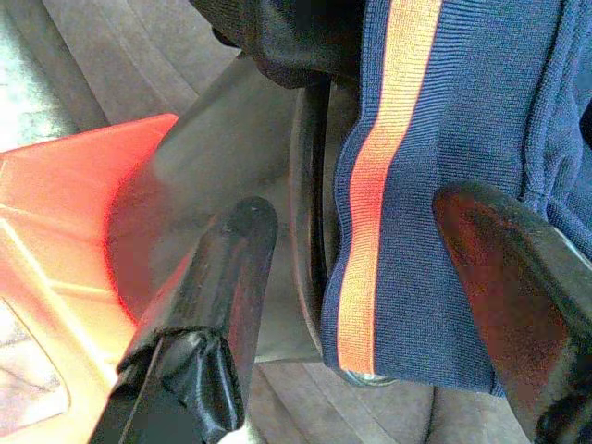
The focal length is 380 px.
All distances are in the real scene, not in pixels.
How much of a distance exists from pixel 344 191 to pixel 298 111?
0.120ft

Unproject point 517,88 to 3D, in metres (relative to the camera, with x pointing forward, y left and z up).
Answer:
(0.114, -0.067, 0.039)

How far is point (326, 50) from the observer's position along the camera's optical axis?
0.361 feet

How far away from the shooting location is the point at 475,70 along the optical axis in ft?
0.37

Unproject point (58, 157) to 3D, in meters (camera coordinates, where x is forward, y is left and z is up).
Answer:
(0.355, 0.225, 0.057)

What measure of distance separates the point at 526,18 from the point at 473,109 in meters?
0.03

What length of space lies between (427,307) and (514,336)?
0.162 feet

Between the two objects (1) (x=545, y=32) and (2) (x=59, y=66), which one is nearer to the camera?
(1) (x=545, y=32)

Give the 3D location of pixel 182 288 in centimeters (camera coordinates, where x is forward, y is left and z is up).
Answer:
(6.5, 2.0, -1.2)

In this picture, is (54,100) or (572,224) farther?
(54,100)

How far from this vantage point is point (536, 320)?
2.56 inches

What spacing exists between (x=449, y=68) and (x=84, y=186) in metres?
0.36

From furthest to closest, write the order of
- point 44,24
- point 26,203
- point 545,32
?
1. point 44,24
2. point 26,203
3. point 545,32

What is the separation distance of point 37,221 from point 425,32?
1.112 ft

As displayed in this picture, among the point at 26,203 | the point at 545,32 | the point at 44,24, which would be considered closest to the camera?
the point at 545,32

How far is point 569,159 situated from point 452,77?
0.05m

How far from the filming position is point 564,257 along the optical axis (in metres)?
0.07

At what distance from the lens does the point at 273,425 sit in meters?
0.68

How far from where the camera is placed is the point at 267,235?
3.59 inches

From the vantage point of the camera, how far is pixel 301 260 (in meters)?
0.14

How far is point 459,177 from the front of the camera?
12.2 cm

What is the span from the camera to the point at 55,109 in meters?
0.70
